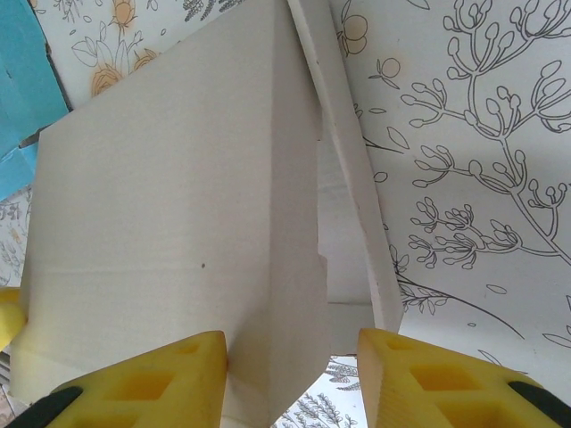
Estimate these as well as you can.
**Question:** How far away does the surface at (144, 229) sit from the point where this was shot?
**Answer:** The surface at (144, 229) sits about 0.137 m away.

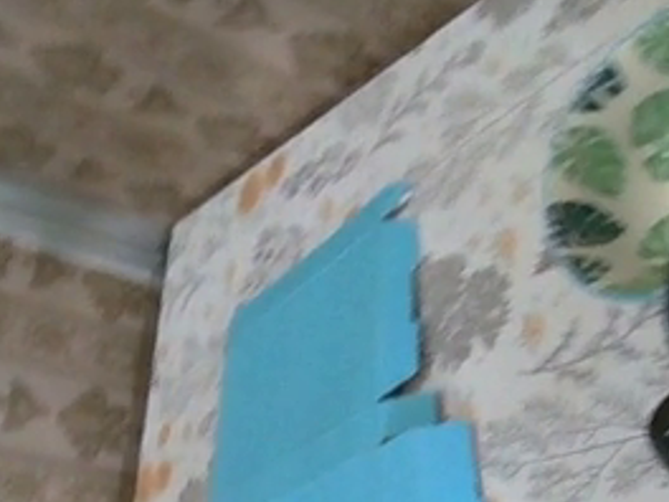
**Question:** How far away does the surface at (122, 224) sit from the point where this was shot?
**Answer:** The surface at (122, 224) sits about 0.983 m away.

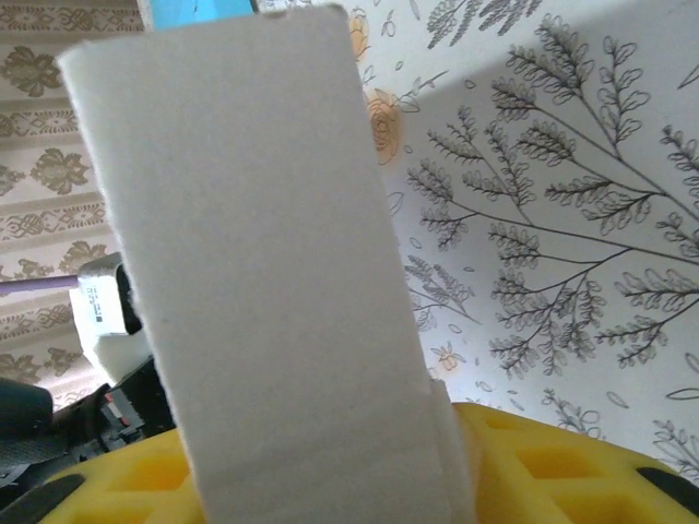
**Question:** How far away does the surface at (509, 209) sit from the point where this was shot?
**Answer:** The surface at (509, 209) sits about 0.128 m away.

